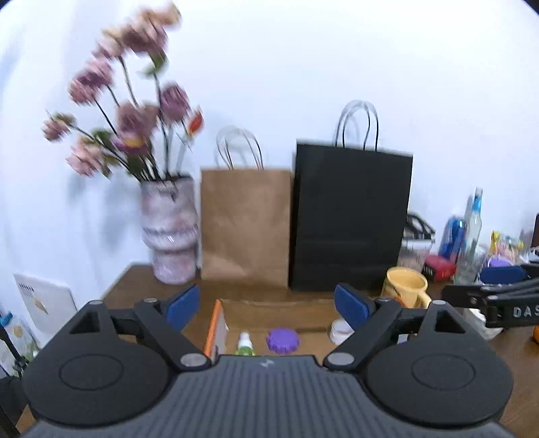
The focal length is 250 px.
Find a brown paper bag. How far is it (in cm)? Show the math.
Pixel: (246, 204)
Endpoints: (242, 281), (248, 132)
Apparent size = √((248 − 242)² + (281 − 132)²) = 149 px
Physical size ≈ 35.1 cm
Distance = focal length × physical size / apparent size = 250 × 35.1 / 149 = 58.9 cm
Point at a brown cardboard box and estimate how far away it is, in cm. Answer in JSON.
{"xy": [311, 318], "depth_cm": 41.8}
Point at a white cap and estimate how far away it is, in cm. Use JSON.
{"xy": [244, 341], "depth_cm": 36.9}
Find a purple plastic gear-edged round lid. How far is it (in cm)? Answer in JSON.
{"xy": [283, 341], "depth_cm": 38.2}
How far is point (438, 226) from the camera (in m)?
0.651
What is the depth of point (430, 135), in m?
0.561
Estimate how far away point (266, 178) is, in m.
0.542
